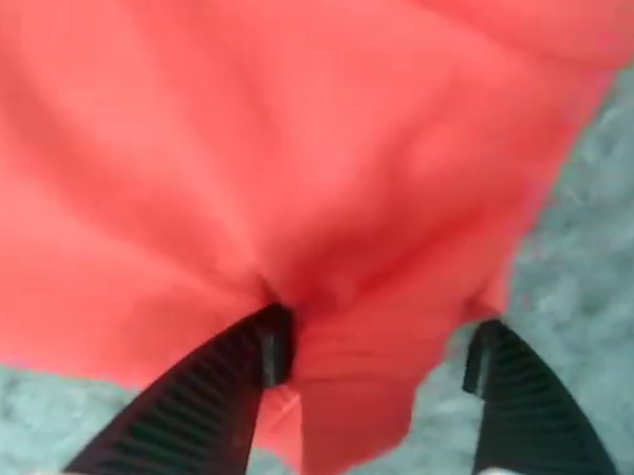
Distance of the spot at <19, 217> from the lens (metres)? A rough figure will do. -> 0.11 m
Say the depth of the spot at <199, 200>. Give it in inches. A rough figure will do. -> 4 in
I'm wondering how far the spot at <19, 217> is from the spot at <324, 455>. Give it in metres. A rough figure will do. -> 0.09 m
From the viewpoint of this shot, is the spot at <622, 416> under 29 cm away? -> yep
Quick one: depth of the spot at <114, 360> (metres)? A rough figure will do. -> 0.13 m
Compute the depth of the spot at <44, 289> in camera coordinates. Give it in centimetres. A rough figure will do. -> 12 cm
